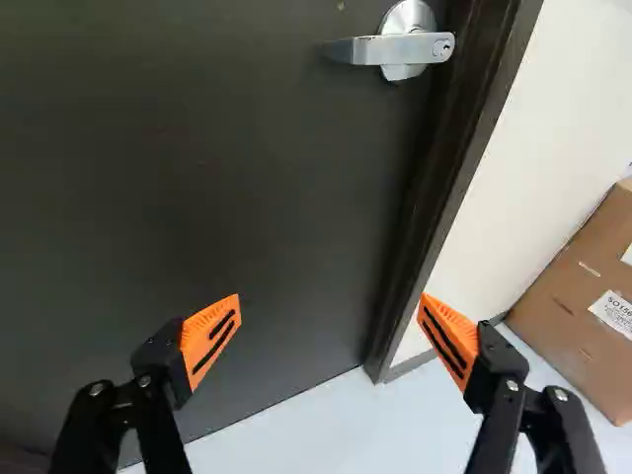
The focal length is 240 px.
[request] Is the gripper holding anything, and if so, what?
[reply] No, the gripper is open and holding nothing.
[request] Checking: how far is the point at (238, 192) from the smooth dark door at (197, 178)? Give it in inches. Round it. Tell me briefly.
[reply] approx 2 in
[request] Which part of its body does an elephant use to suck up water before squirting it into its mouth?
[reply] An elephant uses its trunk to suck up water.
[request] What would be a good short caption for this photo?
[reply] An open gripper with orange fingertips faces a closed dark door.
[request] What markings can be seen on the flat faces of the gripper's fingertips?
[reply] Black stripes
